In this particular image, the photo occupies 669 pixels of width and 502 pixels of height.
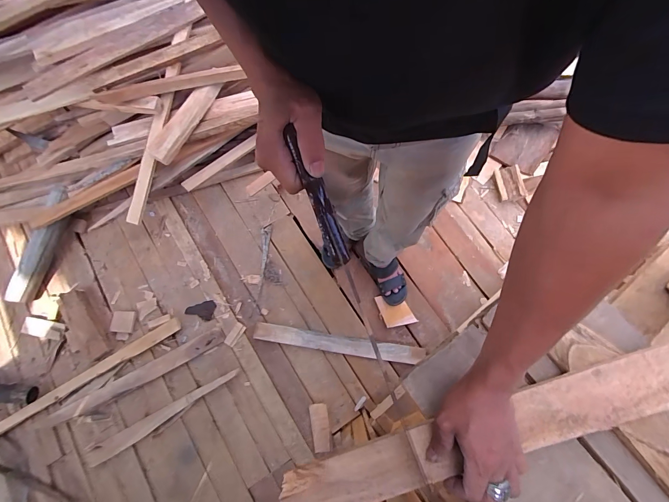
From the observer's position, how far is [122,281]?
124.5cm

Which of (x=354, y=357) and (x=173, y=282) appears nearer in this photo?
(x=354, y=357)

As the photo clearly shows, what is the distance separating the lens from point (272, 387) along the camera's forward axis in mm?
1122

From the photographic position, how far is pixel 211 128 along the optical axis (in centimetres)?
114.2

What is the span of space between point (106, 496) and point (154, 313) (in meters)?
0.605

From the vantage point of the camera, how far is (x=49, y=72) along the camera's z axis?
1070 millimetres

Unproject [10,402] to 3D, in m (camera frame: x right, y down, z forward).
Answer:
(-1.105, 0.518, 1.081)

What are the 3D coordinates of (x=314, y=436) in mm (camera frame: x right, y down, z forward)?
(-68, 619, 1058)

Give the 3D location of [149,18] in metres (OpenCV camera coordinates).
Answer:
(-0.658, -0.826, 1.125)

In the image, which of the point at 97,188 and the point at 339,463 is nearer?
the point at 339,463

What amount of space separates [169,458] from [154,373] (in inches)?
11.20

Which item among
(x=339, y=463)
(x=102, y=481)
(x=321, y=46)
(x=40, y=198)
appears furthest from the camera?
(x=40, y=198)

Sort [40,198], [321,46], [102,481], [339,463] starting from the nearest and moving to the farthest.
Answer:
[321,46], [339,463], [102,481], [40,198]

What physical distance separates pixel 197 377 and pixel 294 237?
0.611 meters

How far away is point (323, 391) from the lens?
3.643 ft

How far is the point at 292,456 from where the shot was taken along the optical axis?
3.460 ft

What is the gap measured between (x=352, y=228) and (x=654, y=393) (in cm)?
82.4

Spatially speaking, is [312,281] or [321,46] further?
[312,281]

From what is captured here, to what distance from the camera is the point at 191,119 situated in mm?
1146

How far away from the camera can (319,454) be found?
40.92 inches

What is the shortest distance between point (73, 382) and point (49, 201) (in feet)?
2.227

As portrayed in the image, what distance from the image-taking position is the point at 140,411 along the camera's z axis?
1.110 metres

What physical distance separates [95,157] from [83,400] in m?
0.873
